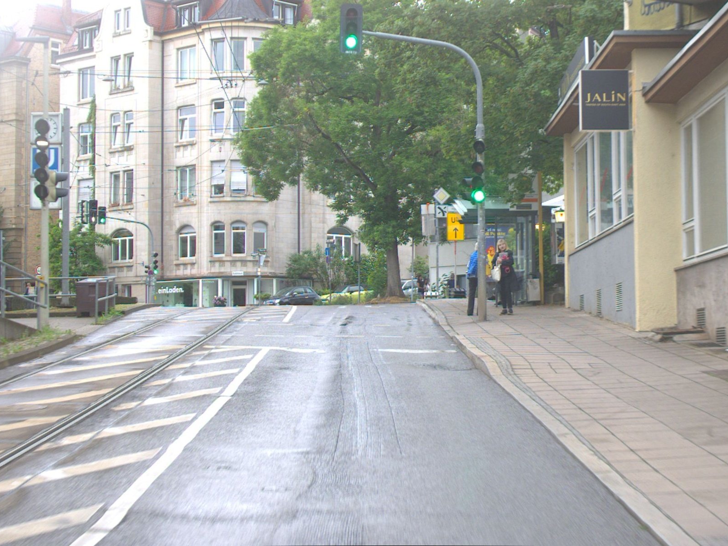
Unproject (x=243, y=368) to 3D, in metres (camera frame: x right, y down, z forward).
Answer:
(-1.48, 1.17, 19.23)

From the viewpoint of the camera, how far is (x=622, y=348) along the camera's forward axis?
22.3 meters

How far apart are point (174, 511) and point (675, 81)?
16910 mm

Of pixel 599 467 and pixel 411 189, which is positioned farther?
pixel 411 189

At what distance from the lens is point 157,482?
31.8ft

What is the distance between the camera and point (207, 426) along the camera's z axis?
1278cm

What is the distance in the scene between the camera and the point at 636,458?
36.4 feet

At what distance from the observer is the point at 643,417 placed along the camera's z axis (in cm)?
1362

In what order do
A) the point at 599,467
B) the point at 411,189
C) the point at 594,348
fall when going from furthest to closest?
the point at 411,189, the point at 594,348, the point at 599,467

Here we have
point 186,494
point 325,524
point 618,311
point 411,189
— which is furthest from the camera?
point 411,189

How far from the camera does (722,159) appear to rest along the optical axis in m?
25.4

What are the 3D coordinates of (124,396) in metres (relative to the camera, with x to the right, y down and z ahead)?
(-2.33, 1.20, 15.26)

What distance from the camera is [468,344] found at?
24.9 meters

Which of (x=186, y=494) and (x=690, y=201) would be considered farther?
(x=690, y=201)

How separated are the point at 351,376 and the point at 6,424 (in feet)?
20.7

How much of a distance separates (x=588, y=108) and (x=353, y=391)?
16449 millimetres

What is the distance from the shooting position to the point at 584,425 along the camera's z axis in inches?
514

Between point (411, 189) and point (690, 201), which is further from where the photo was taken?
point (411, 189)

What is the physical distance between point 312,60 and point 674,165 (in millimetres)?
45488

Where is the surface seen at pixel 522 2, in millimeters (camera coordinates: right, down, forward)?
(3836, -6517, 37726)

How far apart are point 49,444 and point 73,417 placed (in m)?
1.90

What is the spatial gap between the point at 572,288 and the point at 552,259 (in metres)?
0.87

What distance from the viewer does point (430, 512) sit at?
29.0 ft
